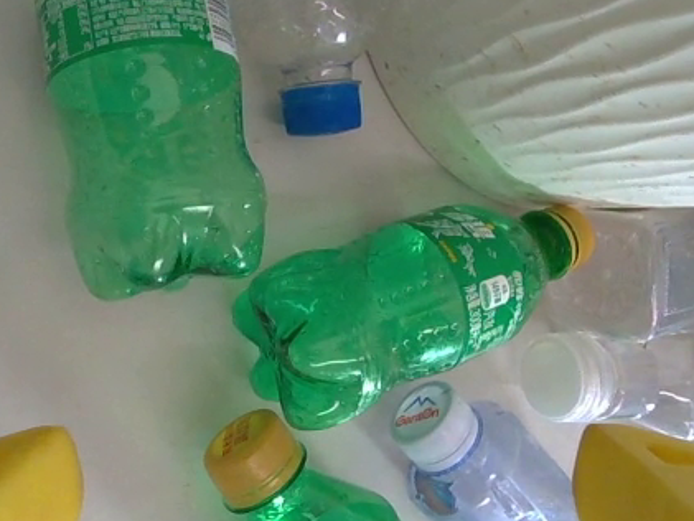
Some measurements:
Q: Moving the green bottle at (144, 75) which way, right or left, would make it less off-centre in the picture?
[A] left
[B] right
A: [B]
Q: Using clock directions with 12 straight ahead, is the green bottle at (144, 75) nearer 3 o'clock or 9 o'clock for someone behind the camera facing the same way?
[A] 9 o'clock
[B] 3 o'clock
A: [A]
